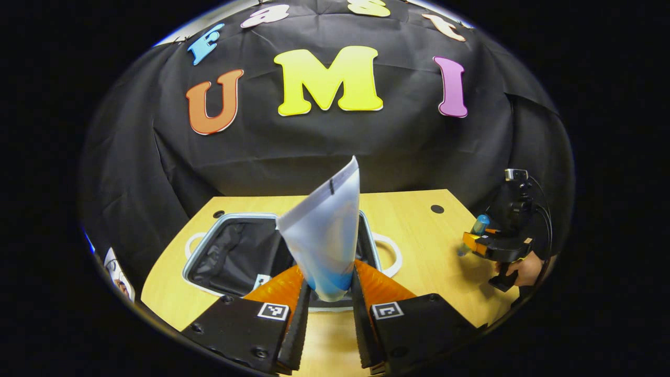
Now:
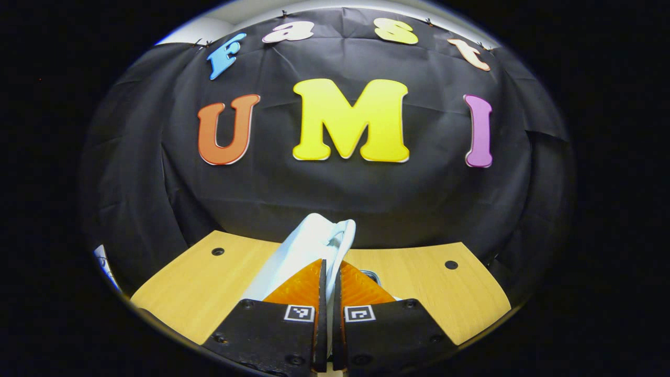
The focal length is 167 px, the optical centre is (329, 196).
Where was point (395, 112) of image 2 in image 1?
[367, 70]
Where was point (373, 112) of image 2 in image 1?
[347, 71]
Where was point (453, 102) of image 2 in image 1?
[423, 62]
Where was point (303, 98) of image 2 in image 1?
[283, 66]
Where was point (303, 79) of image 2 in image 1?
[282, 52]
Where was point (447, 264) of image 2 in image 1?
[433, 208]
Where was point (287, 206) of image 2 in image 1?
[279, 158]
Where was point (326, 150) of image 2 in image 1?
[307, 104]
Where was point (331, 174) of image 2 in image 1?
[314, 124]
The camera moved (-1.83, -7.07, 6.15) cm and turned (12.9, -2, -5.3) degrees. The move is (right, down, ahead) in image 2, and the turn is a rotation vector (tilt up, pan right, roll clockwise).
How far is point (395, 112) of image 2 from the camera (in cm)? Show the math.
In image 1: (367, 70)
Lens distortion: too large to triangulate
Estimated depth ≈ 40.3 cm
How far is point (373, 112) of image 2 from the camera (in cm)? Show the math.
In image 1: (347, 71)
Lens distortion: too large to triangulate
Estimated depth ≈ 41.3 cm
